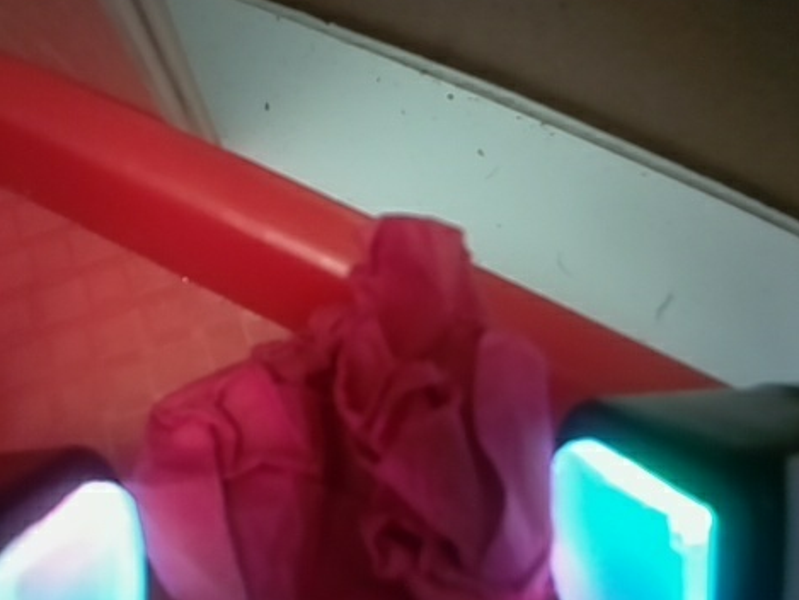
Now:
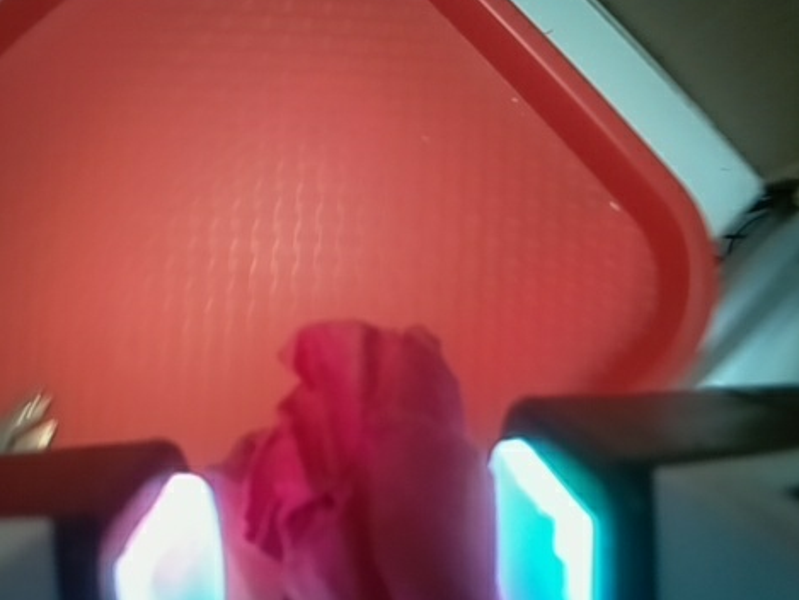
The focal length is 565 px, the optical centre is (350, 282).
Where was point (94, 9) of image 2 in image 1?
out of view
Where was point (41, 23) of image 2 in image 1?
out of view
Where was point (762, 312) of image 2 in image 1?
out of view
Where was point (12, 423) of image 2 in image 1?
out of view
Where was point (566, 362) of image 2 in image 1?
out of view
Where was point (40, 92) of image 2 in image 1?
out of view
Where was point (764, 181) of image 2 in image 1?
out of view
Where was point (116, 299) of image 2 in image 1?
out of view
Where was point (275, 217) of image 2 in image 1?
out of view
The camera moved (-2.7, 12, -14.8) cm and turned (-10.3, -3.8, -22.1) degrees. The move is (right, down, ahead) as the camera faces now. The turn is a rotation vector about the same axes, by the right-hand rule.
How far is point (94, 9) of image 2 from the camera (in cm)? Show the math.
In image 1: out of view, so can't triangulate
Estimated depth: about 23.2 cm
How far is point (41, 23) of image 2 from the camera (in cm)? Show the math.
In image 1: out of view, so can't triangulate
Estimated depth: about 23.1 cm
